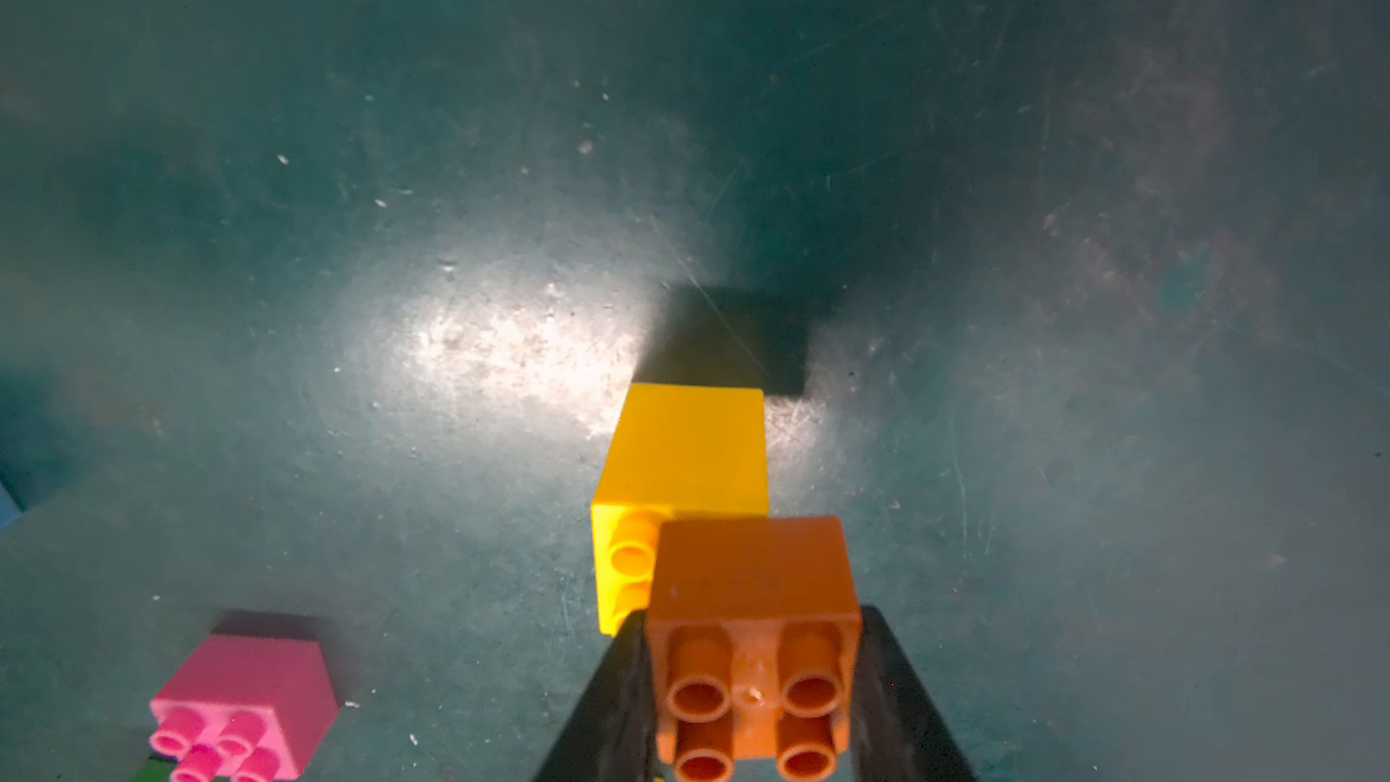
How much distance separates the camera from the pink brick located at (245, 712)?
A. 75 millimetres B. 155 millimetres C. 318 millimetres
B
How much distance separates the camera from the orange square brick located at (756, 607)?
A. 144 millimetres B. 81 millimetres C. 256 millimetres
B
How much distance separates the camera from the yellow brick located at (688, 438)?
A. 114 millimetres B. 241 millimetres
A
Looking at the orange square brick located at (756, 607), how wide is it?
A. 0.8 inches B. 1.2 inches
B
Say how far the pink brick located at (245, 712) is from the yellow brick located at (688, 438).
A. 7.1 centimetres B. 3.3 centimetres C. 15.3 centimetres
C
